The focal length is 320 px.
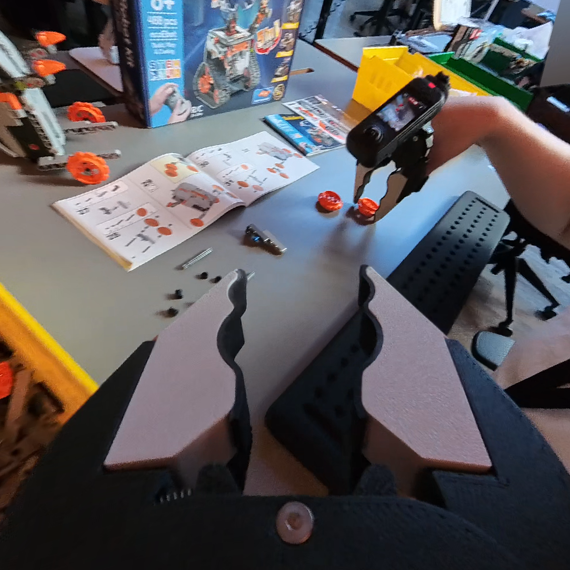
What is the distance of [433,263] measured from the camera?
44.1 centimetres

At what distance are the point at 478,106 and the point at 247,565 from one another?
480 millimetres

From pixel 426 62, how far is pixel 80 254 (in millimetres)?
915

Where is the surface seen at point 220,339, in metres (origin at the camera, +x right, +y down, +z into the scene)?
(-0.019, 0.016, 0.094)

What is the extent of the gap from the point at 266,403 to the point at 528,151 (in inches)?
16.76

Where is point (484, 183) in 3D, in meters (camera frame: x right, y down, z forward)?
(0.446, -0.224, 0.700)

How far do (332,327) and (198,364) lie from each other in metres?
0.286

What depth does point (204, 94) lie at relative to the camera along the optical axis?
548mm

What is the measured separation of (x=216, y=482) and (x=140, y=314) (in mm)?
289

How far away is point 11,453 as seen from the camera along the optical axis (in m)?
0.216

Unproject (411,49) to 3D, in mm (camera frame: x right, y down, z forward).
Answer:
(514, -946, 1310)

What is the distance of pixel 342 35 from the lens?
4.079 m

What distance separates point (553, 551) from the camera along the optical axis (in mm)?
45

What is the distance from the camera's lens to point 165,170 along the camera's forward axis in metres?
0.438

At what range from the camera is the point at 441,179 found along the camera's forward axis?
2.165 ft

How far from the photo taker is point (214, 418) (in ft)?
0.230

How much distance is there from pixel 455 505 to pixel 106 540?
5.7 centimetres

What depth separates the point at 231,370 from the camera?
8.2cm
